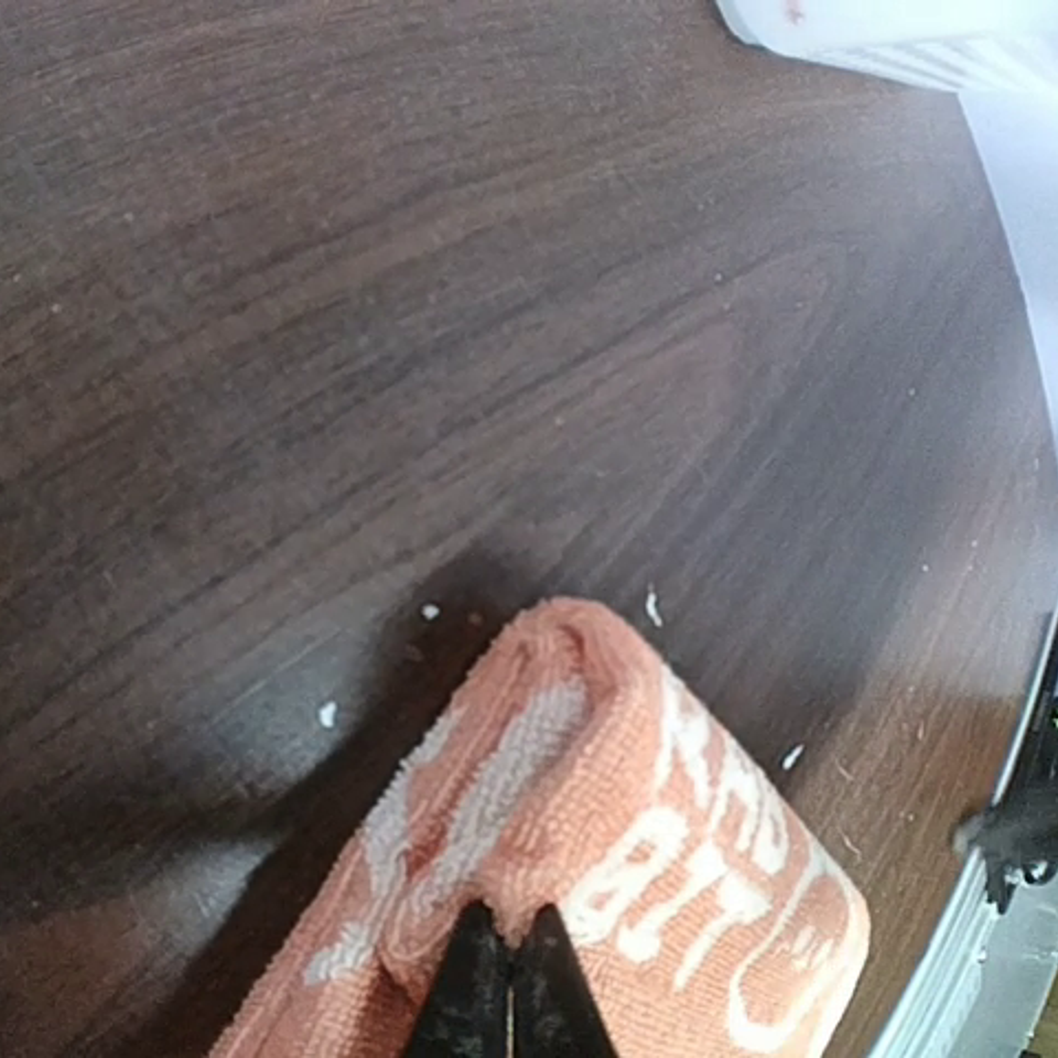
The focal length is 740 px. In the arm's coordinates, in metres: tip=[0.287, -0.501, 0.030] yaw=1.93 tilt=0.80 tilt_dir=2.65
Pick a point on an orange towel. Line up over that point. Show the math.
Orange towel: at (574, 783)
Going straight down, the gripper lands at: (433, 893)
Error right in the picture ≈ 0.003 m
Error up in the picture ≈ 0.023 m
Picture right, in the arm's axes = (cos(yaw), sin(yaw)) = (cos(1.93), sin(1.93)) = (-0.352, 0.936)
Picture up, in the arm's axes = (-sin(yaw), cos(yaw)) = (-0.936, -0.352)
Move = error right × picture right + error up × picture up = 0.003 × (-0.352, 0.936) + 0.023 × (-0.936, -0.352) = (-0.023, -0.005) m
New position = tip + move = (0.287, -0.501) + (-0.023, -0.005) = (0.264, -0.506) m
Distance to move = √((-0.023)² + (-0.005)²) = 0.024 m
Already lined up (within 0.02 m)? 0.024 ≥ 0.02, so no
